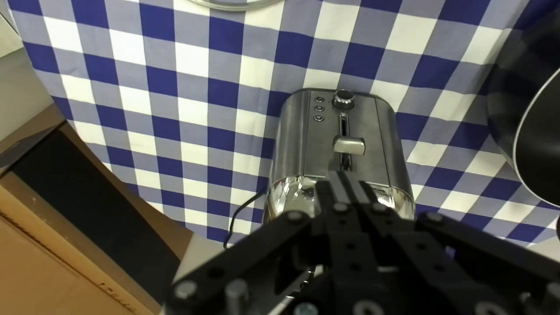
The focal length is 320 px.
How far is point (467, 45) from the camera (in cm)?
36.6
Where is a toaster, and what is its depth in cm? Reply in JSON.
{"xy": [343, 145], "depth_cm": 30.0}
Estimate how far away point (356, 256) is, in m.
0.095
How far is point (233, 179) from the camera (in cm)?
55.5
